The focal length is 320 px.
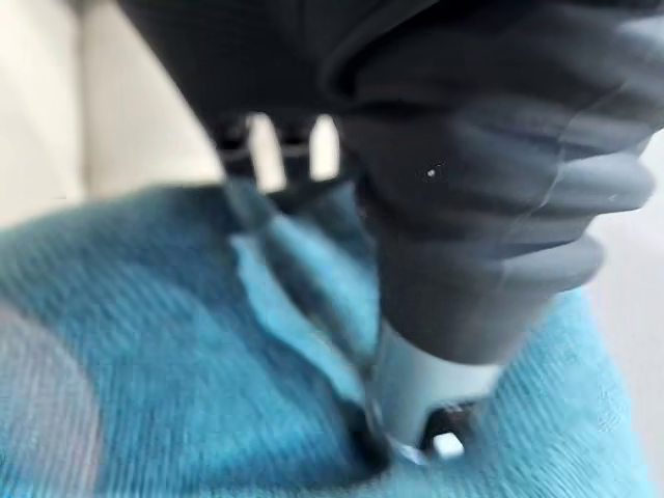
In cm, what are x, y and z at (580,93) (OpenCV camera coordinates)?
(3.9, -2.8, 5.2)

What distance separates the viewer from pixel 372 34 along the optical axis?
0.06 meters

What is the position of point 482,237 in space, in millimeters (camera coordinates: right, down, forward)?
(29, -6, 66)

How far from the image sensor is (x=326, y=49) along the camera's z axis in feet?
0.21

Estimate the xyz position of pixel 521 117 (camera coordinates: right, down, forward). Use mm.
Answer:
(31, -26, 55)

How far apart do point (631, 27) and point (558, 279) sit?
45mm

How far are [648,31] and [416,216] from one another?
0.151ft

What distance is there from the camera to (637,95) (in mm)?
57

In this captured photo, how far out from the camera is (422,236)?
0.07m

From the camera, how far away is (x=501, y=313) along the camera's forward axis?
2.88 inches

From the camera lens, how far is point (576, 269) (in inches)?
2.80

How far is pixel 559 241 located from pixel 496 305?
0.061 ft

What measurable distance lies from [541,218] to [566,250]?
14 millimetres

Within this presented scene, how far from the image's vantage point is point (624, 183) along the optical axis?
63mm

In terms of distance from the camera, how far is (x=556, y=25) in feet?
0.16

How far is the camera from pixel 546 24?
0.159 ft

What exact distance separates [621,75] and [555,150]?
0.01 m
